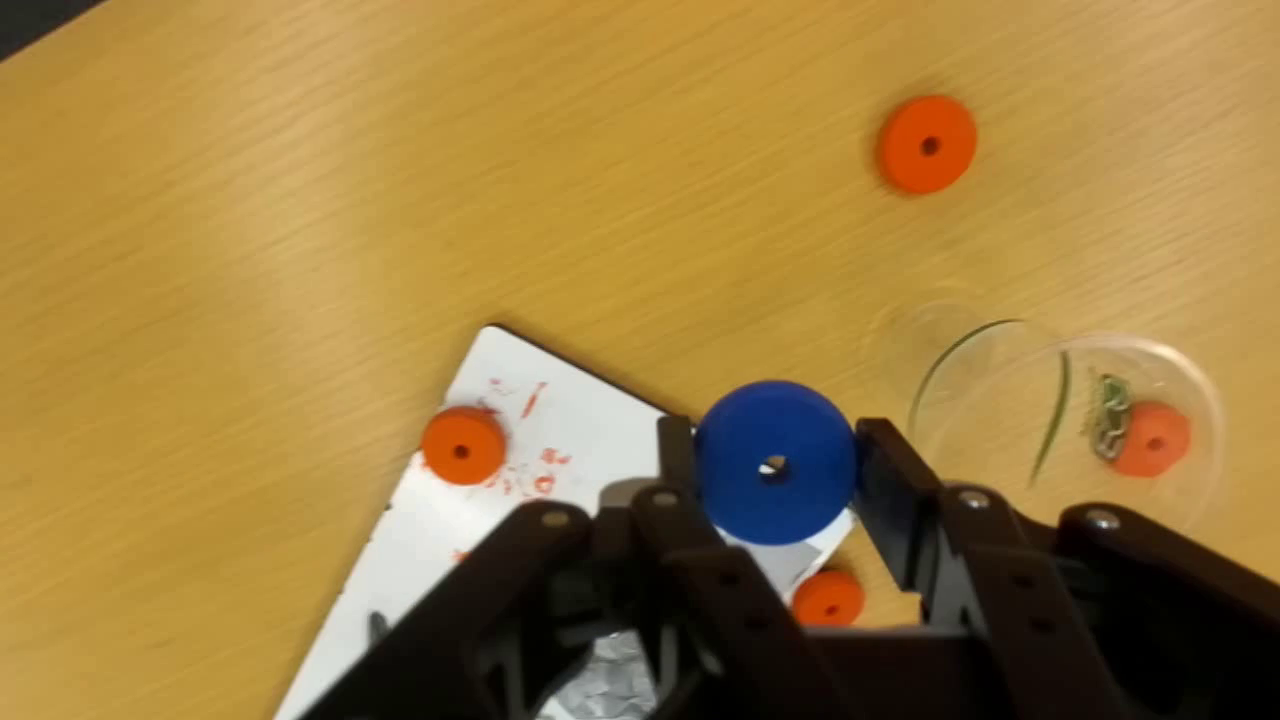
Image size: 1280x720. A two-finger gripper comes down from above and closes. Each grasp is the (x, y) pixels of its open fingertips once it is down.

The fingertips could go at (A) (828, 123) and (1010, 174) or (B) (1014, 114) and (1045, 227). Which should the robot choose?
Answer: A

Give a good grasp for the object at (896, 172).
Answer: [[893, 215], [951, 67]]

